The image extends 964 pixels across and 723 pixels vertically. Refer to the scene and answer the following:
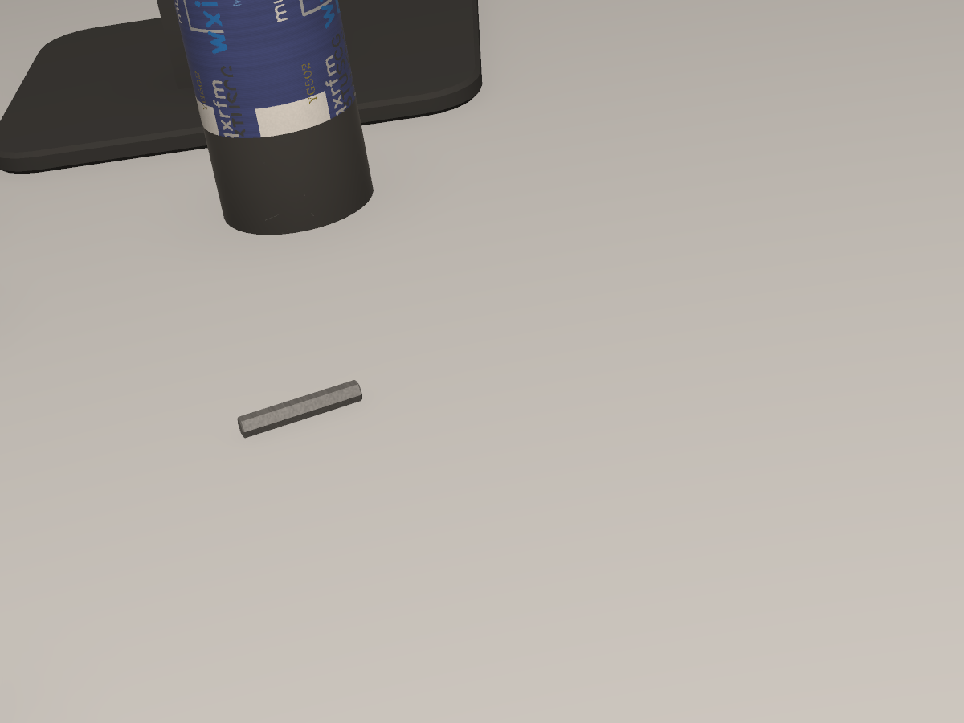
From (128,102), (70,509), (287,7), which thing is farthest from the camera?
(128,102)

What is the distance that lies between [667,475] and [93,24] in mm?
573

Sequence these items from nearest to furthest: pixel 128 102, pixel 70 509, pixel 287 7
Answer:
pixel 70 509, pixel 287 7, pixel 128 102

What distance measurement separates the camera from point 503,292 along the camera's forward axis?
0.659 meters

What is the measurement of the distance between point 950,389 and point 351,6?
0.464 metres

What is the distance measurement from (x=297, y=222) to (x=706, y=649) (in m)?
0.312

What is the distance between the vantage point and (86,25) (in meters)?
1.009

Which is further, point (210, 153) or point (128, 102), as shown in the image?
point (128, 102)

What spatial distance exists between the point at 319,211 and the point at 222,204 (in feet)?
0.140

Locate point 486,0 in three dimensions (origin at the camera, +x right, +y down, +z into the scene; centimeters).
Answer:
(0.2, -17.8, 94.6)

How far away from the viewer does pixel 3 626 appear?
0.524 m

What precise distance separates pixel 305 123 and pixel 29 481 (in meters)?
0.189

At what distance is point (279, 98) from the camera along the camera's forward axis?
0.704m

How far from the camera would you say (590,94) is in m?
0.812

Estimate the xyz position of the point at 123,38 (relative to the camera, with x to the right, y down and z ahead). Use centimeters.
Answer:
(-17.7, -15.9, 94.5)

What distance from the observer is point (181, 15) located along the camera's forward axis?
70.3 cm

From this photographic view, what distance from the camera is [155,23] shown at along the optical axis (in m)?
0.959

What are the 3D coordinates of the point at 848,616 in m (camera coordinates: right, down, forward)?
(0.091, 0.063, 0.473)

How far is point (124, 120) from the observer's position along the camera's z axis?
2.753 ft

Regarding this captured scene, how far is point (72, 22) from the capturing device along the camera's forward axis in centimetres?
101.6

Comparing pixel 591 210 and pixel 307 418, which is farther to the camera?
pixel 591 210

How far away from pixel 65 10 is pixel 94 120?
0.719ft
